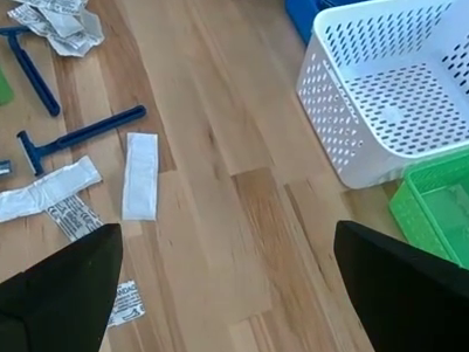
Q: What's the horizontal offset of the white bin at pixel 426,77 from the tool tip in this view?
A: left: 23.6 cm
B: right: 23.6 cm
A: B: right: 23.6 cm
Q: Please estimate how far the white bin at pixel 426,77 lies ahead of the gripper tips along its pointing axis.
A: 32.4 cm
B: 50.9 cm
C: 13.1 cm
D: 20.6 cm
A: A: 32.4 cm
